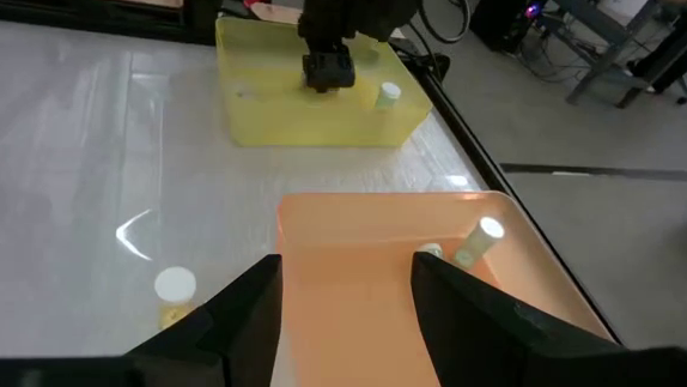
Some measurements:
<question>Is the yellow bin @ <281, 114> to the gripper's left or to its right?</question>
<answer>Left.</answer>
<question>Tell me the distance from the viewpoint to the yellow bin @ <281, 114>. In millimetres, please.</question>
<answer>437 mm.</answer>
